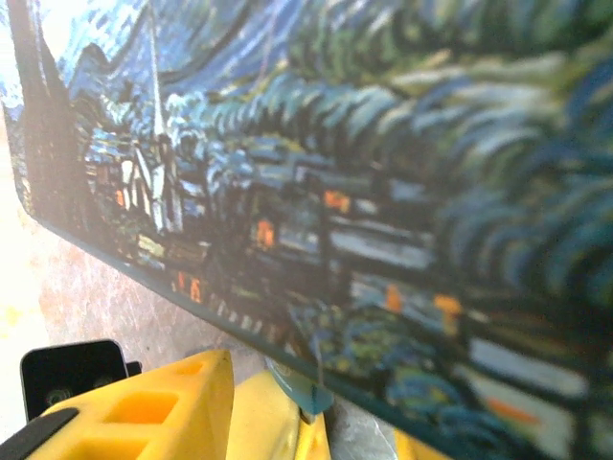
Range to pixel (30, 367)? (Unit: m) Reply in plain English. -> Pixel (30, 367) appears at a camera distance of 0.149 m.
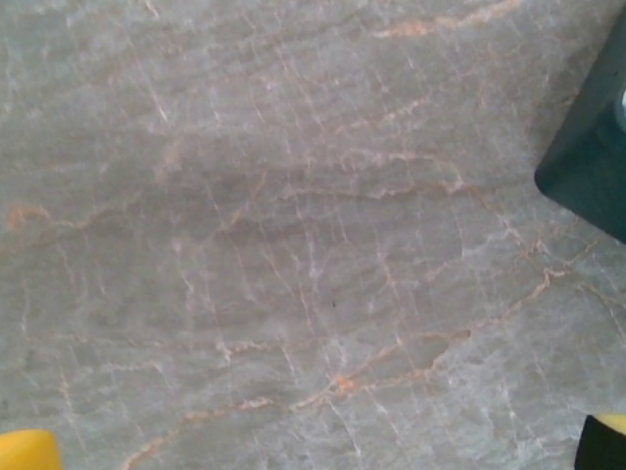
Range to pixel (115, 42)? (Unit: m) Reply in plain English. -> Pixel (115, 42) appears at a camera distance of 0.298 m.
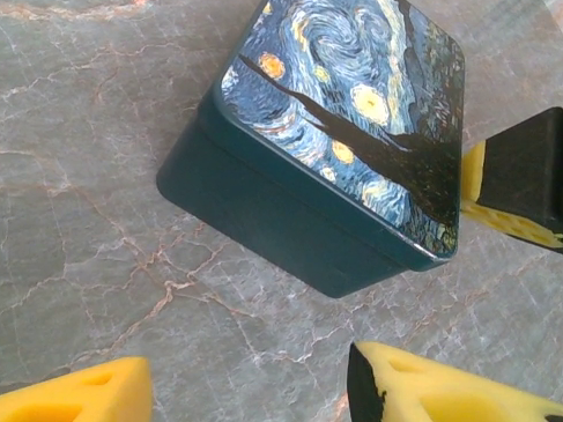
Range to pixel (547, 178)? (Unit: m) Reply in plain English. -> Pixel (547, 178) appears at a camera distance of 0.215 m.
